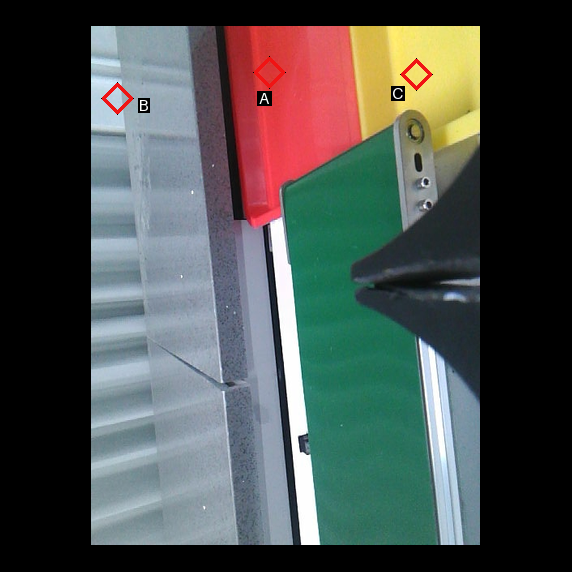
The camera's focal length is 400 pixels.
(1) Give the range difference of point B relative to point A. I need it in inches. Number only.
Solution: 20.2
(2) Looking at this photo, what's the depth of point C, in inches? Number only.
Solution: 12.4
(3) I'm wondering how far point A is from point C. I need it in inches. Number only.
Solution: 10.4
